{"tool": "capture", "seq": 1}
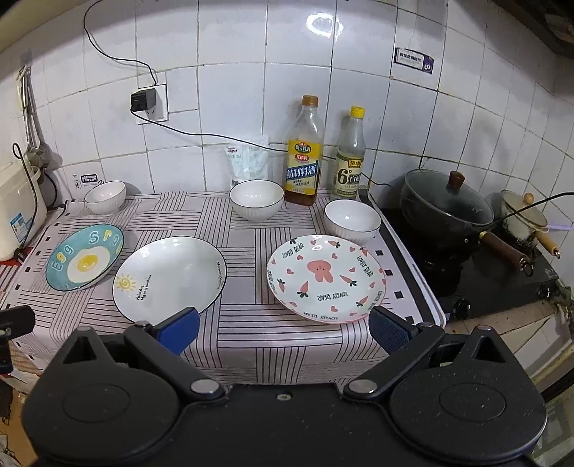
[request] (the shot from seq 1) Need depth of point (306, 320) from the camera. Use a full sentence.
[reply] The camera's distance to point (306, 320) comes out to 0.399 m.
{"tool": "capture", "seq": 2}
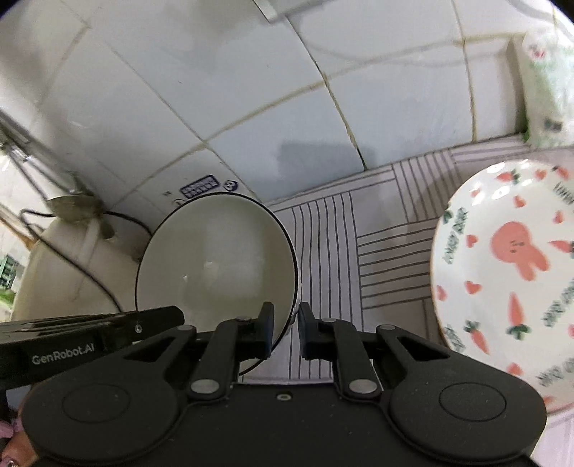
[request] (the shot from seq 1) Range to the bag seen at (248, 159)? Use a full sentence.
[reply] The camera depth at the bag seen at (248, 159) is 0.602 m.
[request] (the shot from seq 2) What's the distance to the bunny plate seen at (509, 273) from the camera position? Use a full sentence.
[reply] The camera depth at the bunny plate seen at (509, 273) is 0.142 m.
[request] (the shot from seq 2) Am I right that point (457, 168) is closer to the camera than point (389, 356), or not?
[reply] nope
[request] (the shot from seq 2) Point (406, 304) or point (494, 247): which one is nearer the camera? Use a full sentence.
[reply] Out of point (406, 304) and point (494, 247), closest to the camera is point (494, 247).
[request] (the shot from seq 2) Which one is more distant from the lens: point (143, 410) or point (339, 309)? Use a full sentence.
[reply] When point (143, 410) and point (339, 309) are compared by camera distance, the farther is point (339, 309).
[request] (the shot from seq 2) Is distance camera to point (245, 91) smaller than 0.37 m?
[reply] yep
